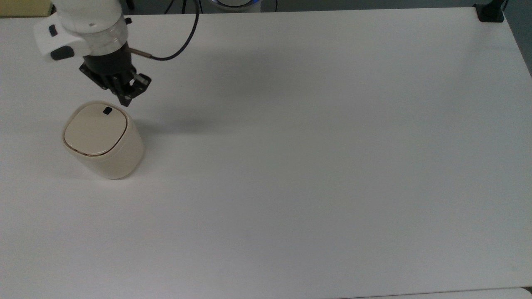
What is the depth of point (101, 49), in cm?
55.0
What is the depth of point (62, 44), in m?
0.525
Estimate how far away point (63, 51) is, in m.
0.535
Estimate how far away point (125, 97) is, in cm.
71.5
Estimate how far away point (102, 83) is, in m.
0.686
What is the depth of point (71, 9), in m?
0.481
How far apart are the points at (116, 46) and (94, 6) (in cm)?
8.3
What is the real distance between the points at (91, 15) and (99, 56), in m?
0.088
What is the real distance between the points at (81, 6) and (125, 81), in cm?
18.6
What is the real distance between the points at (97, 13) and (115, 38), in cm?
5.3
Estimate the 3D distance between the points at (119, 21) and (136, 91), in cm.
15.5
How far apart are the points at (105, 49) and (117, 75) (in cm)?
9.3
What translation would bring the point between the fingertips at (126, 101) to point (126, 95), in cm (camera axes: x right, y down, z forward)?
1.4, -0.7, -3.7
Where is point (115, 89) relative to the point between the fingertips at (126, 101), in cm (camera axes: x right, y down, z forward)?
-0.1, -1.6, -5.2
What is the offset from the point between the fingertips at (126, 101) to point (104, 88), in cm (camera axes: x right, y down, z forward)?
-2.2, -1.9, -4.7
